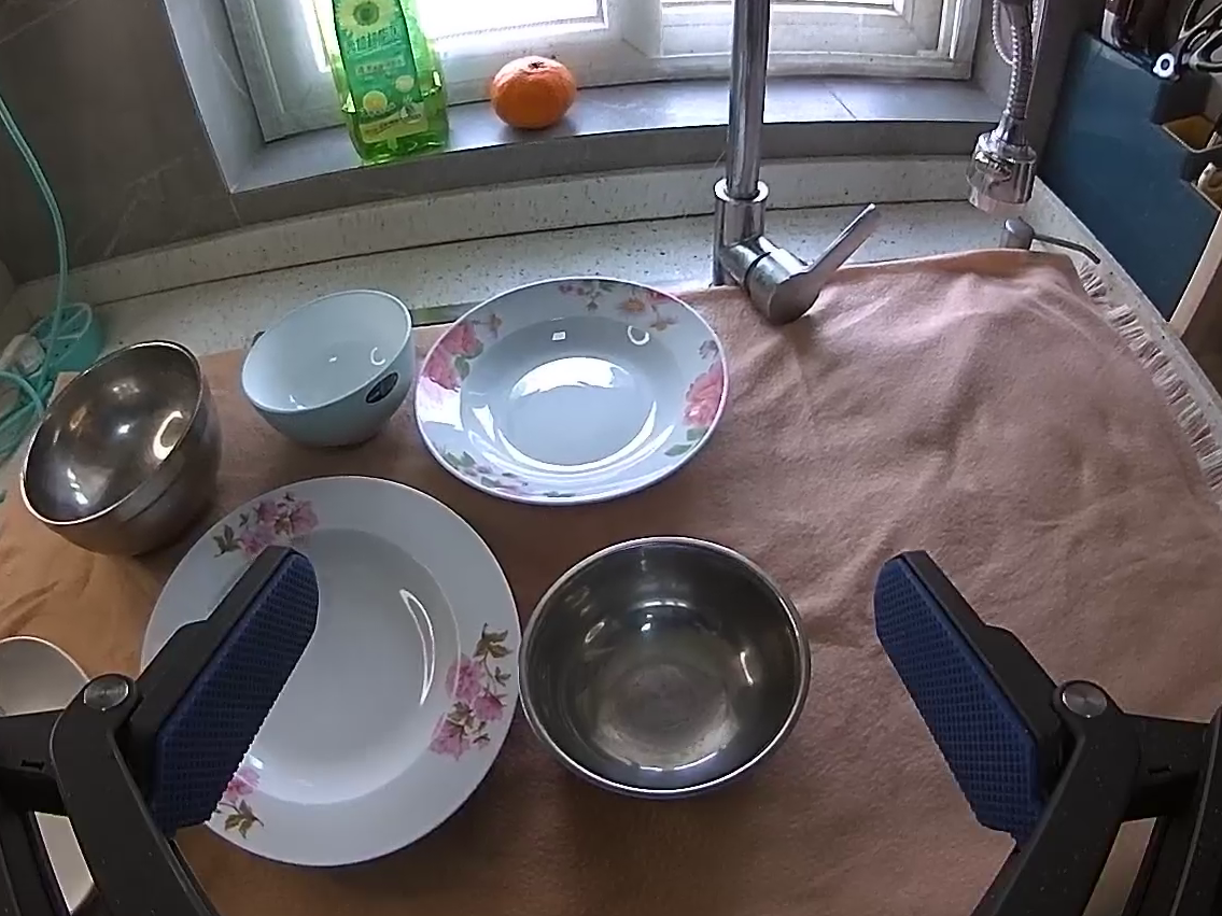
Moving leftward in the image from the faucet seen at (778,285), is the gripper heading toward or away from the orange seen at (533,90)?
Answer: Toward.
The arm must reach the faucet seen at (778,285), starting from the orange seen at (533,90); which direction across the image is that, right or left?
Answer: Right.
